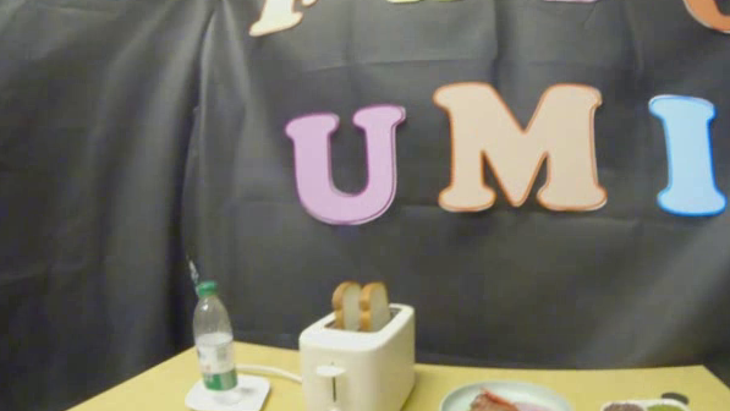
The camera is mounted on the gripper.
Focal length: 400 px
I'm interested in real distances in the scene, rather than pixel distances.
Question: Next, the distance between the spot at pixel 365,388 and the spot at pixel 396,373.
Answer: Around 8.0 cm.

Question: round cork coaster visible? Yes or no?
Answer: No.

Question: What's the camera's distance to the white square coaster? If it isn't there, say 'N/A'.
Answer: Around 57.2 cm.

